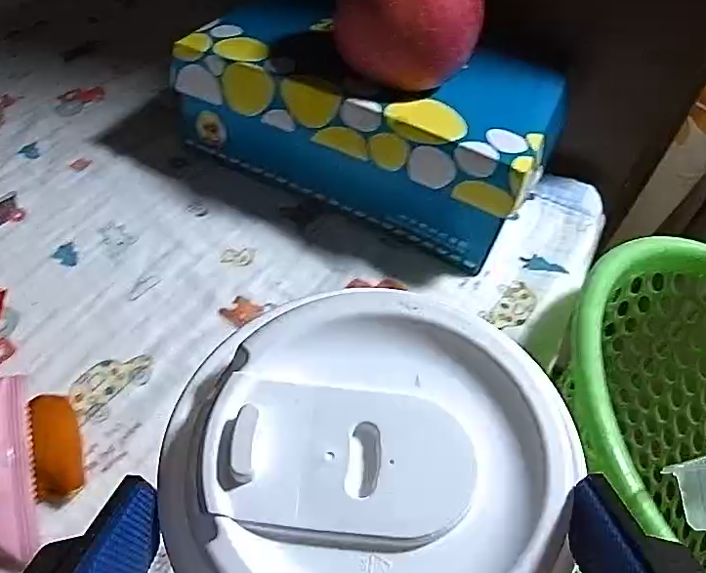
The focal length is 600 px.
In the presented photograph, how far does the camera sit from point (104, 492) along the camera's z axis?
0.24m

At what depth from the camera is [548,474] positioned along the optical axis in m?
0.11

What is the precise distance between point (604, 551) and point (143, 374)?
239 mm

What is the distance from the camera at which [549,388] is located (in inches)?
4.84

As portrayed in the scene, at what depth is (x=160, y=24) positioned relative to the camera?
0.53 m

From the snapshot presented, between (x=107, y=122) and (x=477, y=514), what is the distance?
40.0 cm

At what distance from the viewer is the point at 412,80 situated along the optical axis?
0.31 meters

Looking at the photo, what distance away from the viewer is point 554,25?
387mm

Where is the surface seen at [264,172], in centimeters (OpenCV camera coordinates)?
(-5.8, -7.5, 38.5)

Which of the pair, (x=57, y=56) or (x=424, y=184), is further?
(x=57, y=56)

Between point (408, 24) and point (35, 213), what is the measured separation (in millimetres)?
246

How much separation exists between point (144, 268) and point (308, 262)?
9.4 cm

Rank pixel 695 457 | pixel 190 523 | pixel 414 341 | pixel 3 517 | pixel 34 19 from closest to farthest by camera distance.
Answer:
pixel 190 523, pixel 414 341, pixel 3 517, pixel 695 457, pixel 34 19

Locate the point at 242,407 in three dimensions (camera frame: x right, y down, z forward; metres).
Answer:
(-0.021, 0.023, 0.112)

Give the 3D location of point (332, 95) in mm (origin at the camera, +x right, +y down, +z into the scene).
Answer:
(-11, -104, 317)

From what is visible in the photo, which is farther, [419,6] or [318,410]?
[419,6]

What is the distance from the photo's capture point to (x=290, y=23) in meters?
0.37

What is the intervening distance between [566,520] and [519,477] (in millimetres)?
14

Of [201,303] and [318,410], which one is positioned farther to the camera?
[201,303]

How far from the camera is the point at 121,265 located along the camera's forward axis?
323 mm

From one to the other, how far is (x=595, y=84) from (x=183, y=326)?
0.33m

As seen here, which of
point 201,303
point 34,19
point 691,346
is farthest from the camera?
point 34,19

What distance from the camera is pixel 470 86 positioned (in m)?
0.35
